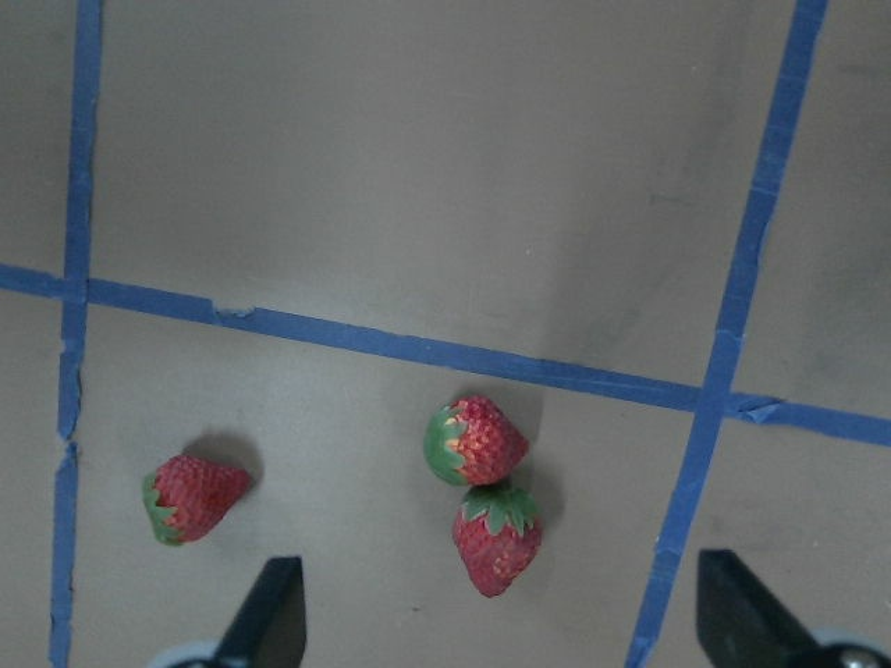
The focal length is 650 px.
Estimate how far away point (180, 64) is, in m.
0.23
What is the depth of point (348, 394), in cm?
24.8
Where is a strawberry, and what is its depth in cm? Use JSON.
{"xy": [190, 493], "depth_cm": 23.3}
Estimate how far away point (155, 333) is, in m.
0.25
